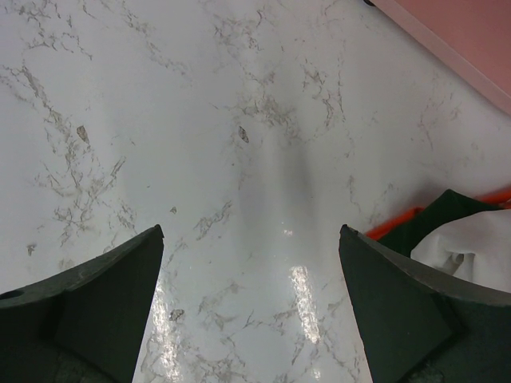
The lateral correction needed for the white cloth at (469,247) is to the right.
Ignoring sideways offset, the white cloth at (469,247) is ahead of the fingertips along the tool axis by 10 millimeters.
